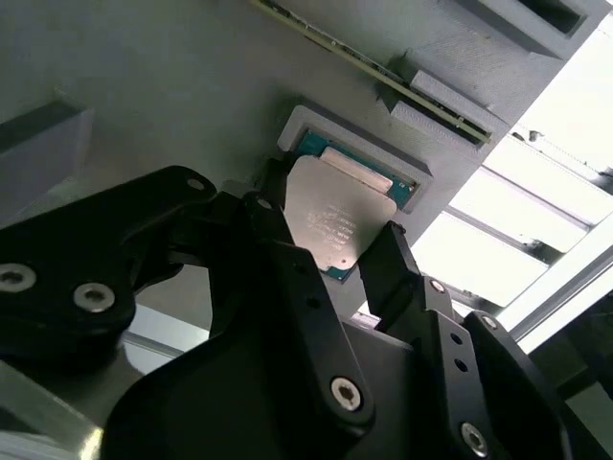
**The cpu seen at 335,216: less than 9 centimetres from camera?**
Nope

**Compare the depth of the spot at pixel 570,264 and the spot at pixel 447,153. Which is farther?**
Looking at the spot at pixel 570,264 and the spot at pixel 447,153, the one further back is the spot at pixel 570,264.

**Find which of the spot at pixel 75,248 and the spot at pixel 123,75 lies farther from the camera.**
From the camera's viewpoint, the farther of the spot at pixel 75,248 and the spot at pixel 123,75 is the spot at pixel 123,75.

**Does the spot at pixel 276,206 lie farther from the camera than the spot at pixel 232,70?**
Nope

